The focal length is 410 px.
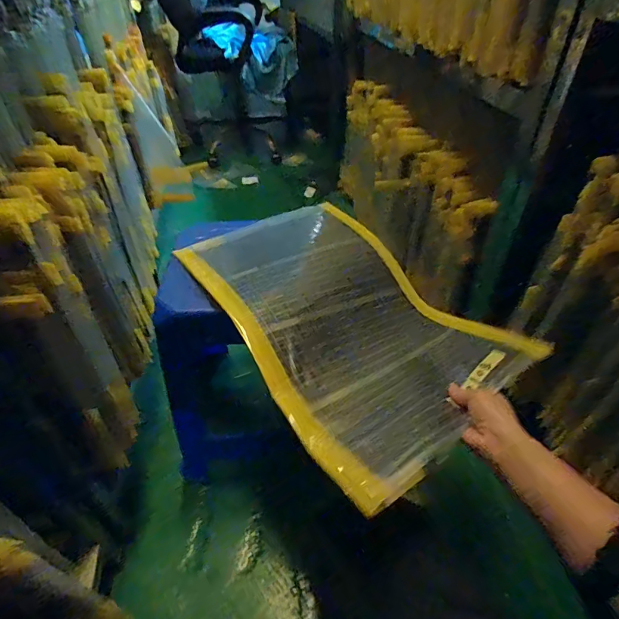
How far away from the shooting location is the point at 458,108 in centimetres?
83.0

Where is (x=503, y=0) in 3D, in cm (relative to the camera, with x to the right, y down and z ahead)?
(29.7, -47.5, 62.3)

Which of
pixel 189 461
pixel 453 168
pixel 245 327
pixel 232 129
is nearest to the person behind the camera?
pixel 245 327

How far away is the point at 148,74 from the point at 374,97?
2.660 feet

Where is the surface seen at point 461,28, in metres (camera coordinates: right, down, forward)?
(0.276, -0.511, 0.736)

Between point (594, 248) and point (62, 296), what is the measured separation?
2.347ft

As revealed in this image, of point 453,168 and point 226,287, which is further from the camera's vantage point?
point 453,168

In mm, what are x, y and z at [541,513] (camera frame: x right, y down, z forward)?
(232, 203, 405)

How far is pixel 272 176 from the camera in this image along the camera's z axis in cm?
200.7

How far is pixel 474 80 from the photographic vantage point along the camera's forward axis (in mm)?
738

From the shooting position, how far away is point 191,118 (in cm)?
230.6

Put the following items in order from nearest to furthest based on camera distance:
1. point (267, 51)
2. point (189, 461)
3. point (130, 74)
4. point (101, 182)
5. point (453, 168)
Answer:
point (101, 182), point (189, 461), point (453, 168), point (130, 74), point (267, 51)

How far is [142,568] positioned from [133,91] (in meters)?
1.23

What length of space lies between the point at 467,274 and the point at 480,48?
1.401 ft

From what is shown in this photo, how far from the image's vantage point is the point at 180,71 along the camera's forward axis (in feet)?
7.03

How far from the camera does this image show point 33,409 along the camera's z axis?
0.51 m

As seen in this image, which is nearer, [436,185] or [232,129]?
[436,185]

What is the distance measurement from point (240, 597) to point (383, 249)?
26.40 inches

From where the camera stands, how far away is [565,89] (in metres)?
0.58

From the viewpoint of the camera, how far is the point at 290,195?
1.94m

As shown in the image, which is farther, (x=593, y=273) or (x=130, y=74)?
(x=130, y=74)

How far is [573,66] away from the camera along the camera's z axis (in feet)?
1.83

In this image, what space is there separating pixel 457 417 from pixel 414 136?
75.4 cm
